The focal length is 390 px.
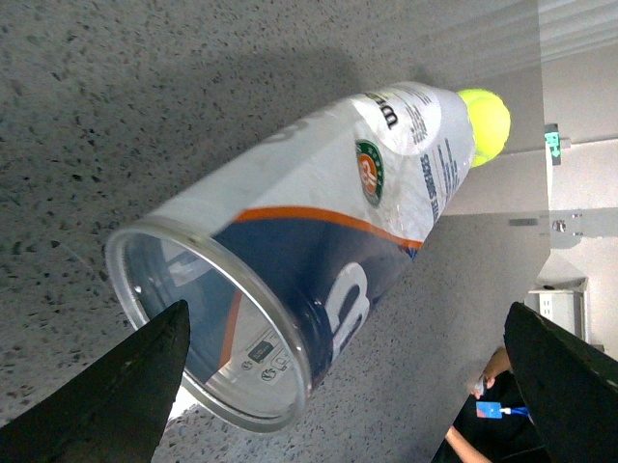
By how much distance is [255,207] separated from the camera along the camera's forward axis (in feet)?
0.35

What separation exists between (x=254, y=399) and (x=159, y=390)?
0.06 meters

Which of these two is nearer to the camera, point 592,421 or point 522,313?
point 592,421

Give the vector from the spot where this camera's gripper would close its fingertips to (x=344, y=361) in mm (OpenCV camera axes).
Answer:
(14, 57, 141)

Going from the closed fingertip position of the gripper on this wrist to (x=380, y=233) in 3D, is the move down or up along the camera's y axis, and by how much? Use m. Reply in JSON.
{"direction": "up", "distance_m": 0.023}

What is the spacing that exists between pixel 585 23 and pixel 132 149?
1.19 metres

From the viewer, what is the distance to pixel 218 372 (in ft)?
0.47

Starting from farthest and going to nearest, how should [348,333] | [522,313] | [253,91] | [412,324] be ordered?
1. [412,324]
2. [253,91]
3. [348,333]
4. [522,313]

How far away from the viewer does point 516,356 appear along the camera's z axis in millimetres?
96

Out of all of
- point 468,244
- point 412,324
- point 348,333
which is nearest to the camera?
point 348,333

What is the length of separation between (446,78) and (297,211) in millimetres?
367

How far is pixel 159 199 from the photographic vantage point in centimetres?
14.5

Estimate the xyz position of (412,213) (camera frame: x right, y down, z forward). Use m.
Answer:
(0.047, -0.011, 0.174)

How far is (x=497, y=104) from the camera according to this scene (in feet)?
1.04

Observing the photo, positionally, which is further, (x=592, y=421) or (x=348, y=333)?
(x=348, y=333)

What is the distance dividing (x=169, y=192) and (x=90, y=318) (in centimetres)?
5.3

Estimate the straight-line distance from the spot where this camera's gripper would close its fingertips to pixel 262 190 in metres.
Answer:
0.04

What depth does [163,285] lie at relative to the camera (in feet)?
0.45

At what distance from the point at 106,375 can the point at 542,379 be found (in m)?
0.09

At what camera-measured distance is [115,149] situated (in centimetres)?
13.2

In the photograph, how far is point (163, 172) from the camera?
14.6 cm

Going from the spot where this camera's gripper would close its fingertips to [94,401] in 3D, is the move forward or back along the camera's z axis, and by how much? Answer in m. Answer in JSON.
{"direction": "back", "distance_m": 0.037}

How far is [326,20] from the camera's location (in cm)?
23.7

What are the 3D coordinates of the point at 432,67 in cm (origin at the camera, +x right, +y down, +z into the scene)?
(12.1, -16.6, 37.4)

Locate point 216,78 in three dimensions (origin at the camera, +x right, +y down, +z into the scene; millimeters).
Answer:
(-40, -70, 168)

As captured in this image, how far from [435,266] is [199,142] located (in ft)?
0.90

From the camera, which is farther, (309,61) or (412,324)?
(412,324)
